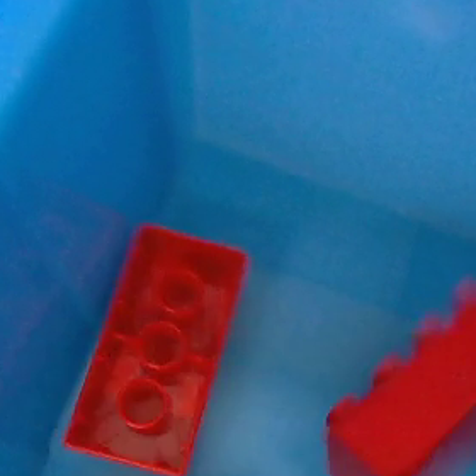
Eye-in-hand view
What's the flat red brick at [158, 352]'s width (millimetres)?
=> Maybe 32 millimetres.
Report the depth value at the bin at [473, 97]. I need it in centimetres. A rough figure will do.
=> 17 centimetres or so.
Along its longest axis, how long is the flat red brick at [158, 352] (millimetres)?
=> Approximately 64 millimetres.
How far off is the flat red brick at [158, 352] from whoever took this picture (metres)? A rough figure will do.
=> It's 0.18 metres away.
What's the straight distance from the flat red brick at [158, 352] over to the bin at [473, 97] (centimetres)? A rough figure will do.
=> About 10 centimetres, straight-line.
